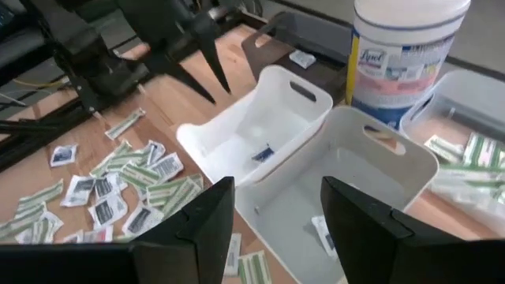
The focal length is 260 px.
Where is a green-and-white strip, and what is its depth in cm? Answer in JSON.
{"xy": [113, 133], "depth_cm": 50.4}
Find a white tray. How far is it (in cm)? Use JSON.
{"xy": [278, 203], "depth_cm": 35.0}
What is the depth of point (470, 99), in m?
0.34
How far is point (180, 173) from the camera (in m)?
0.41
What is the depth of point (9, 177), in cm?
48.7
